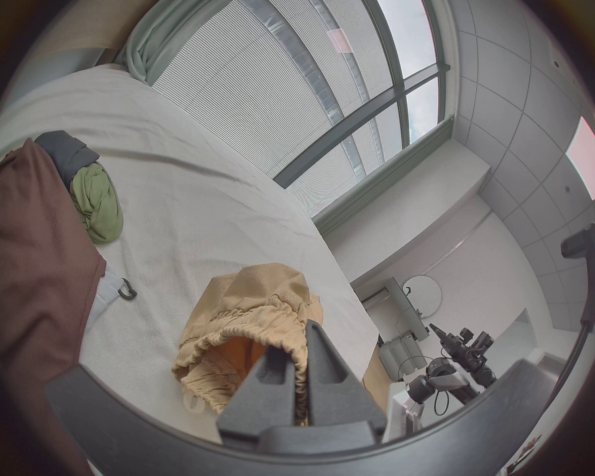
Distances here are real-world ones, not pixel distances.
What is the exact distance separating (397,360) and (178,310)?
2646 millimetres

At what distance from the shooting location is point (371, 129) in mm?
1367

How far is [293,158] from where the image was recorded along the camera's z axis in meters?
1.431

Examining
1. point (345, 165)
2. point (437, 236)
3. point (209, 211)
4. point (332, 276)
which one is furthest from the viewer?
point (437, 236)

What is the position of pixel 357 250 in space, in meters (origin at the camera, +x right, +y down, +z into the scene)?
(0.819, 0.163, 2.099)

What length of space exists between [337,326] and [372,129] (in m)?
1.790

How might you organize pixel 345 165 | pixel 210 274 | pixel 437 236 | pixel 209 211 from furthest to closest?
pixel 437 236 > pixel 345 165 > pixel 209 211 > pixel 210 274

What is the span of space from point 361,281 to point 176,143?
2557 millimetres

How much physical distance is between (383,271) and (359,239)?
819mm

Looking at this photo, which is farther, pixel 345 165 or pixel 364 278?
pixel 364 278

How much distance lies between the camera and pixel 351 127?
4.064ft

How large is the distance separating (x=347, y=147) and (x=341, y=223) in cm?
105.6

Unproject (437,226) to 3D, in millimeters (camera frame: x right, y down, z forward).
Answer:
(2102, -187, 1932)

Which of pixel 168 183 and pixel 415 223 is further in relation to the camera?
pixel 415 223

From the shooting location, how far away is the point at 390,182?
1.954 meters

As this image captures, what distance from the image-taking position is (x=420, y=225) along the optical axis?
1736 mm

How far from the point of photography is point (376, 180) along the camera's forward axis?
1821 millimetres

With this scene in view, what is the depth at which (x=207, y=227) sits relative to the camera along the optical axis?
1.202ft

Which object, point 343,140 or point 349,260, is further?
point 349,260

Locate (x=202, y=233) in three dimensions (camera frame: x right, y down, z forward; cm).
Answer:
(-22.1, -1.2, 34.1)

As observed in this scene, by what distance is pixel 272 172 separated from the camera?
4.803 feet

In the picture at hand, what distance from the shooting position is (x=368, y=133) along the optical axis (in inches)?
54.90

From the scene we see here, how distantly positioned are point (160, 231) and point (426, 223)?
2405 mm
